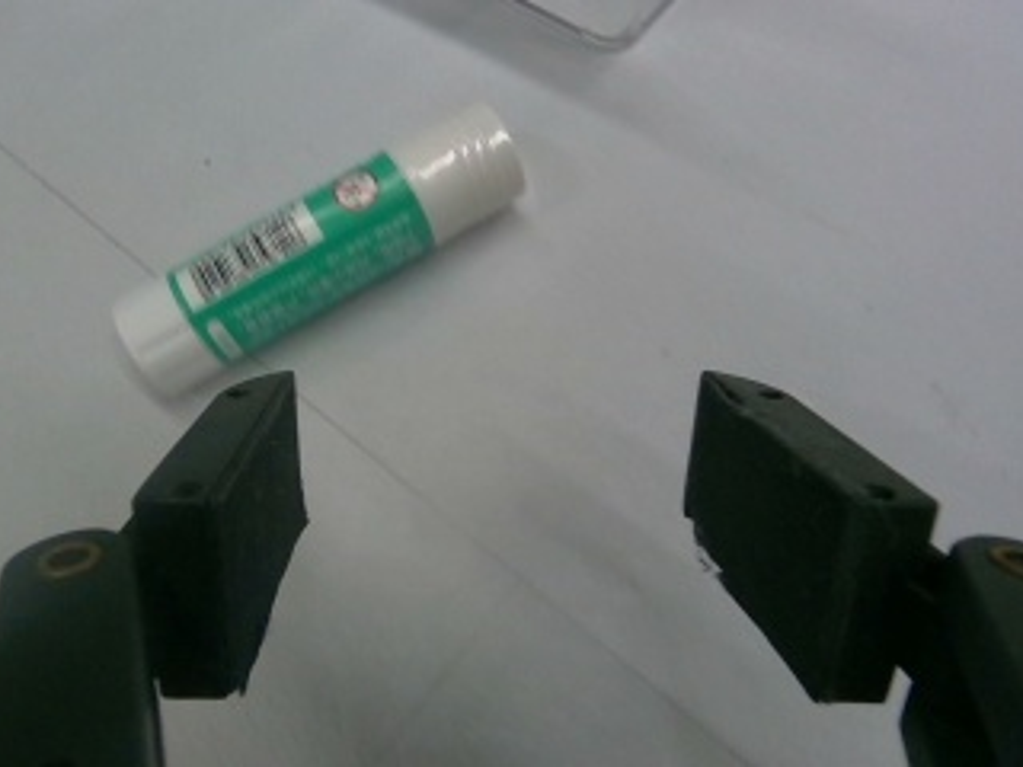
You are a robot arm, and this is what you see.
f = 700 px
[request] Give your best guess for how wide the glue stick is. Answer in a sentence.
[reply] My estimate is 0.023 m.
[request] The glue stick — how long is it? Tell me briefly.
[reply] Approximately 0.096 m.
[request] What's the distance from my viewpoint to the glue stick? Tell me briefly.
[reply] Somewhere near 0.154 m.
